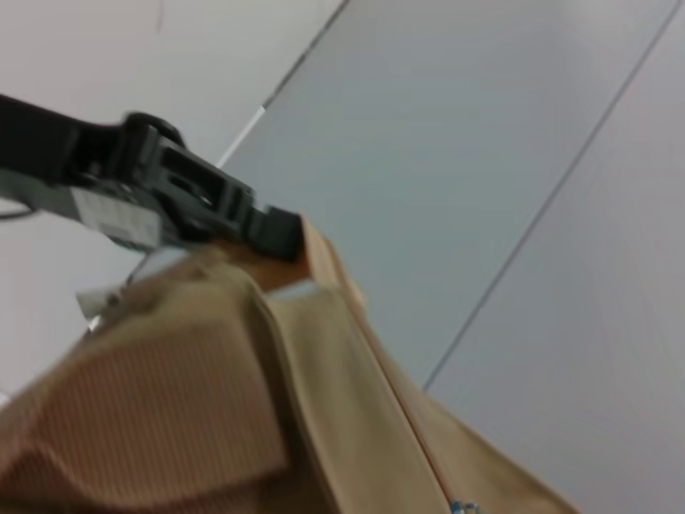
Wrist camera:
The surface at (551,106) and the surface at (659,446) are 28.9 centimeters apart.
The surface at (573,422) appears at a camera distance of 47.9 centimeters.
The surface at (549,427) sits 48.2 centimeters from the camera.
